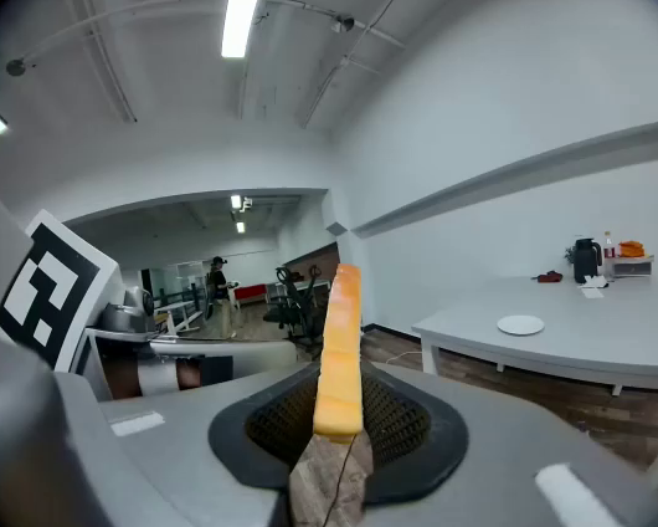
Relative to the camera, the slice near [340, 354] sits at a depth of 0.1 metres.
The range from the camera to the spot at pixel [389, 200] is 1.7 metres.
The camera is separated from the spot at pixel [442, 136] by 1.1 metres.
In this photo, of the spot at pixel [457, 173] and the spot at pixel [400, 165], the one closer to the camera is the spot at pixel [457, 173].
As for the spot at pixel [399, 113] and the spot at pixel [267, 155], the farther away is the spot at pixel [267, 155].
